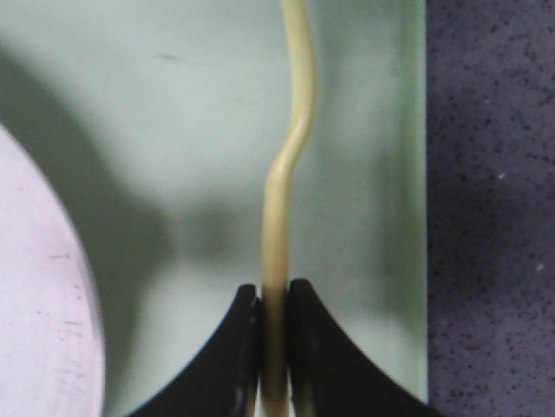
Q1. I need to know which of the spot at (154, 266) and the point at (289, 162) is farther from the camera. Answer in a sentence.
A1. The spot at (154, 266) is the farther one.

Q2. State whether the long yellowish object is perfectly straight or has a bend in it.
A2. It has a bend in it.

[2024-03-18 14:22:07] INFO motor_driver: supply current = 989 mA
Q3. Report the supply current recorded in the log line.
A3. The supply current recorded is 989 mA.

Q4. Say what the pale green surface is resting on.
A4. A dark speckled surface

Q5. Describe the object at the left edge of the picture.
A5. A whitish object with a rounded edge

Q6. Could you tell me how far apart the tray at (176, 127) and the spot at (493, 164) really are? Tell me briefly.
A6. Around 11.2 centimeters, point to point.

Q7. Could you work out the distance between the spot at (354, 172) and the point at (289, 162)? Answer in a sentence.
A7. I get 3.0 centimeters.

